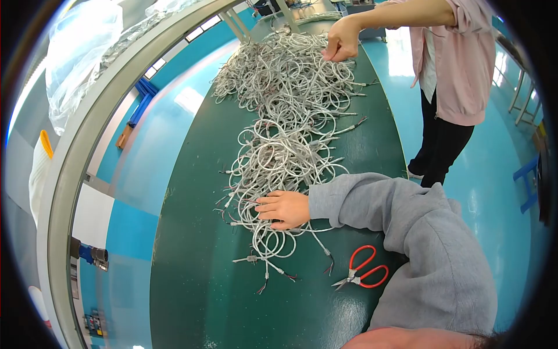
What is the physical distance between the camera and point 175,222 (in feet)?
2.161

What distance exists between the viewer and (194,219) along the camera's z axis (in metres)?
0.607

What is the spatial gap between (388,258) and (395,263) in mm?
20

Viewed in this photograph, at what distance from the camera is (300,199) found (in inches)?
15.34

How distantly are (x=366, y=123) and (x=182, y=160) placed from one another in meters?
0.835

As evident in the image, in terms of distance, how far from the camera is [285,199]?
0.397 meters

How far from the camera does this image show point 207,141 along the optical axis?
0.774m

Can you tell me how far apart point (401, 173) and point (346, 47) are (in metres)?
0.314

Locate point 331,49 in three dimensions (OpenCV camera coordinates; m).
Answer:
(0.097, -0.246, 0.256)

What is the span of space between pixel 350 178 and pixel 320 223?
13.2 centimetres

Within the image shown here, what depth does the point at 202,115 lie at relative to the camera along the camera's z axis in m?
0.924

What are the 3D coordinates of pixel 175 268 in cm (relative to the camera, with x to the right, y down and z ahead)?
(-40.7, 34.1, 55.4)

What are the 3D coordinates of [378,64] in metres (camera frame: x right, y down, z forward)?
(0.987, -1.168, 1.299)

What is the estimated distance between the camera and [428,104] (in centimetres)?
48.3

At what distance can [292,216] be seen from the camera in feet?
1.276

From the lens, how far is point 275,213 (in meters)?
0.405

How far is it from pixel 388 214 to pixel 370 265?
0.120m

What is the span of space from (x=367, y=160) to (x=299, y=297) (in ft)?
1.240
